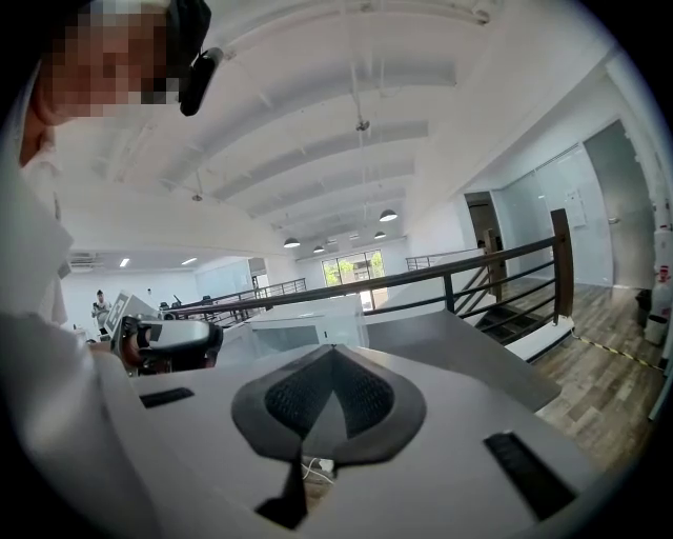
Input: distance from point x=454, y=211 to point x=315, y=146? Use m.
Output: Approximately 3.61 meters.
Input: How far is point x=345, y=241 from me, looking through this camera? Use m.
Output: Estimated at 6.50 meters.
Input: Range to point x=406, y=351? Use m.
Output: 0.62 meters from the camera.
Input: Please report the distance between the lens and point x=402, y=138. Use m.
Output: Looks like 2.81 meters.
Input: Which one is closer up, point x=257, y=199 or point x=315, y=146?
Output: Point x=315, y=146, I think.
